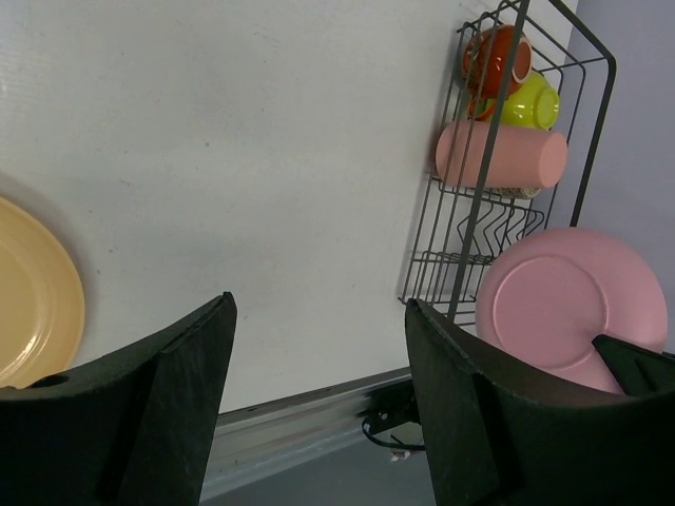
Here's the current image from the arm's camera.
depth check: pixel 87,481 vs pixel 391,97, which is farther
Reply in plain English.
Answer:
Given pixel 87,481 and pixel 391,97, the farther one from the lens is pixel 391,97.
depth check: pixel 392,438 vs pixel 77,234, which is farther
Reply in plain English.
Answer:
Given pixel 392,438 and pixel 77,234, the farther one from the lens is pixel 392,438.
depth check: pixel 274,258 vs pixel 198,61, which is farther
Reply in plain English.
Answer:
Given pixel 274,258 and pixel 198,61, the farther one from the lens is pixel 274,258.
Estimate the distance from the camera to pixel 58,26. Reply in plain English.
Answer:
The camera's distance to pixel 58,26 comes out to 28.8cm.
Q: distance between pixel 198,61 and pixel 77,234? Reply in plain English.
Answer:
A straight line from pixel 198,61 to pixel 77,234 would be 17.4cm long.
